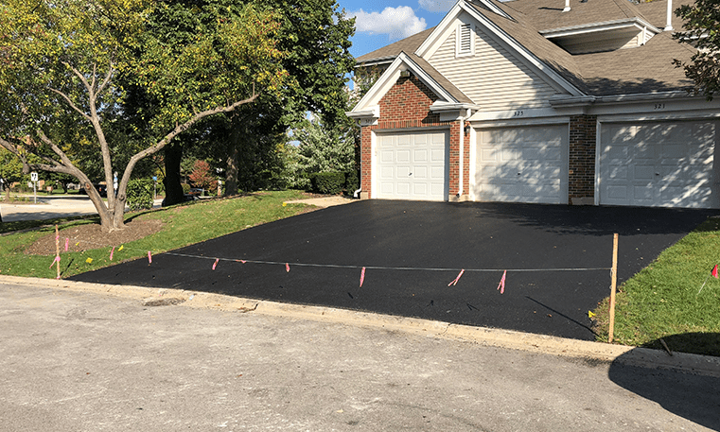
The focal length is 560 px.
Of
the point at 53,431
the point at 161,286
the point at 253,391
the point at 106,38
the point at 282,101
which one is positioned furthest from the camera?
the point at 282,101

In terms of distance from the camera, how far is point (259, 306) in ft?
29.6

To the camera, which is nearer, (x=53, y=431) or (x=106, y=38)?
(x=53, y=431)

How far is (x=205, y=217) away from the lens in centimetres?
1797

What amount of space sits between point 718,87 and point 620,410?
10679 mm

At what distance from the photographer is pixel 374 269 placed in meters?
10.7

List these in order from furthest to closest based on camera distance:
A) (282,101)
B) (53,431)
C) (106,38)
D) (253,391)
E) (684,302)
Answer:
(282,101) → (106,38) → (684,302) → (253,391) → (53,431)

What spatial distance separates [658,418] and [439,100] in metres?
15.5

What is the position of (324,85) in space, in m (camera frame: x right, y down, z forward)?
(-1.59, -5.92, 25.23)

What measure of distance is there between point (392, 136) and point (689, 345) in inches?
603

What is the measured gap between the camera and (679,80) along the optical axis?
16.7 m

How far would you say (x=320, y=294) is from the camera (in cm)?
932

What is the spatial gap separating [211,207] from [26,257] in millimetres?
6792

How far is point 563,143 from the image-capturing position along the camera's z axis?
17844 mm

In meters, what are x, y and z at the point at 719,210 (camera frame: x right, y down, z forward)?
(10.20, -0.16, 15.78)

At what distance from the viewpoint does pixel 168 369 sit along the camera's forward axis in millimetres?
6027

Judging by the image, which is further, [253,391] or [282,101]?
[282,101]

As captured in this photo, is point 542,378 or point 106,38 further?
point 106,38

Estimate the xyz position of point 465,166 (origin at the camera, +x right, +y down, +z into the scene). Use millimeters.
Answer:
(3691, -1714, 19375)

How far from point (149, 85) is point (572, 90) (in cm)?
1317

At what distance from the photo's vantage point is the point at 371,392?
5.27 metres

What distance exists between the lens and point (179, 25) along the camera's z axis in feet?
77.2

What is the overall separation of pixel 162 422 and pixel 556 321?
5.01m
